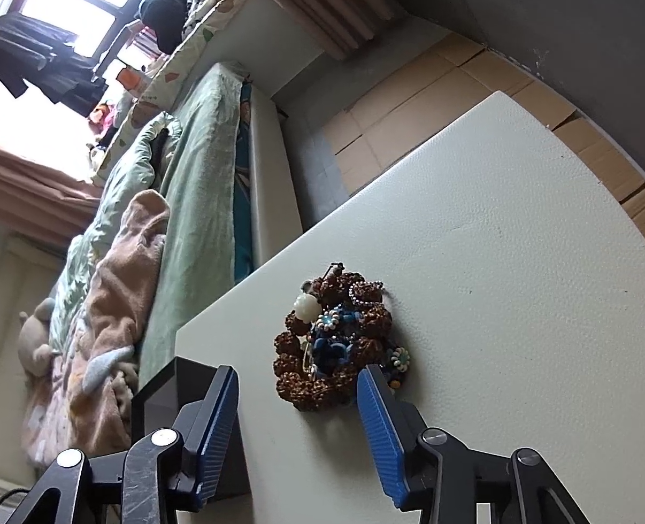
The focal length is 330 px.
Input: what's the real distance point (x=537, y=334) to point (x=226, y=206)
(in millimeters)
Output: ~622mm
Input: In this picture, how far from the camera is point (x=476, y=201) in millimeters?
Output: ~186mm
Input: Quick one: depth of point (x=342, y=54) in millimeters?
Output: ~1281mm
